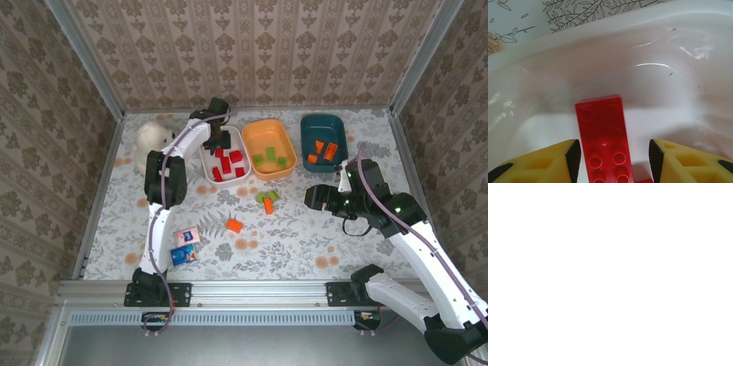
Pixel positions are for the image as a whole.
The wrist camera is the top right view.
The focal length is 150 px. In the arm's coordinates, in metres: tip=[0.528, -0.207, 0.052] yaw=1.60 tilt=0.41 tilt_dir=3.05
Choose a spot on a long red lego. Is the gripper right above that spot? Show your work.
Long red lego: pixel (603, 141)
Going straight down, the gripper lands at: (613, 142)
Offset right in the image ≈ -0.007 m
Offset up in the image ≈ 0.000 m
Image right, in the arm's axes = (cos(yaw), sin(yaw)) = (cos(1.60), sin(1.60)) = (-0.029, 1.000)
Image up, in the arm's axes = (-sin(yaw), cos(yaw)) = (-1.000, -0.029)
Move = offset right × image right + offset up × image up = -0.007 × (-0.029, 1.000) + 0.000 × (-1.000, -0.029) = (0.000, -0.007) m
Target = tip + move = (0.528, -0.207) + (0.000, -0.007) = (0.528, -0.214) m
Distance to move = √(0.000² + (-0.007)²) = 0.007 m
Lined up (within 0.02 m)? 0.007 < 0.02, so yes
